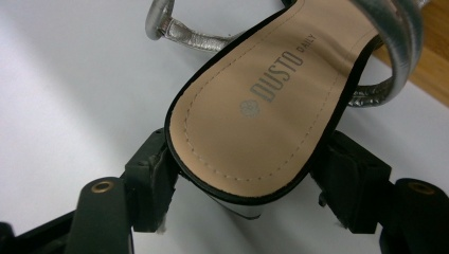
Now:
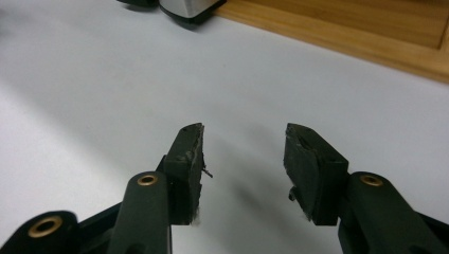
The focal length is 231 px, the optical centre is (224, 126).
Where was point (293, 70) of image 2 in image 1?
[397, 126]
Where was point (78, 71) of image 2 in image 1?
[126, 49]
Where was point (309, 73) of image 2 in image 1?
[417, 137]
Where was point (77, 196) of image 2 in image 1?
hidden
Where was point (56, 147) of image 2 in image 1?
[94, 153]
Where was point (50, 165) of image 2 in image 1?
[85, 176]
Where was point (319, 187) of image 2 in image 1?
on the gripper
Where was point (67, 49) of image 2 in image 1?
[113, 11]
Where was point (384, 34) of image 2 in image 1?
out of view
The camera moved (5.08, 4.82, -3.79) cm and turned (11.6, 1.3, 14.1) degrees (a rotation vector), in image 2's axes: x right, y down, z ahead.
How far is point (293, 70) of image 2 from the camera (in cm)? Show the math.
Match in image 1: (397, 126)
Lens distortion: small
Without the rotation = (397, 126) rotated by (-11.6, -1.3, -14.1) degrees = (390, 131)
Parallax in x = 390 − 293 = 97 px
Pixels from centre = 390 − 224 = 166 px
Depth = (focal length × move right − pixels from centre × move ahead) / parallax = (231 × 5.08 − 166 × (-3.79)) / 97 = (1173.48 − (-629.14)) / 97 = 1802.62 / 97 = 18.6 cm
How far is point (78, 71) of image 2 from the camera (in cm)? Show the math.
Match in image 1: (126, 49)
Lens distortion: small
Without the rotation = (126, 49) rotated by (-11.6, -1.3, -14.1) degrees = (113, 123)
Parallax in y = 123 − 71 = 52 px
Pixels from centre = 123 − 126 = -3 px
Depth = (focal length × move down − pixels from centre × move ahead) / parallax = (231 × 4.82 − (-3) × (-3.79)) / 52 = (1113.42 − 11.37) / 52 = 1102.05 / 52 = 21.2 cm
